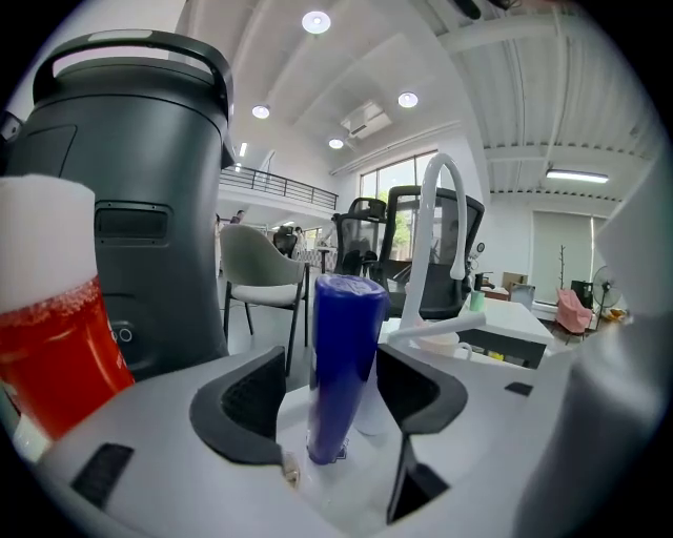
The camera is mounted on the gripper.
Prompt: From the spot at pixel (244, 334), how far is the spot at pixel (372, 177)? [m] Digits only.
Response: 6.096

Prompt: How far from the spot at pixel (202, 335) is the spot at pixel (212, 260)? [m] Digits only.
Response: 0.147

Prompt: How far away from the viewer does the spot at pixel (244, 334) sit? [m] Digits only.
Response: 1.106

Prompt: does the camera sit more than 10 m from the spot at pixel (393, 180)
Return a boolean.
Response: false

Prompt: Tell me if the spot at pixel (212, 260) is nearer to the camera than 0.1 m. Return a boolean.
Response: false

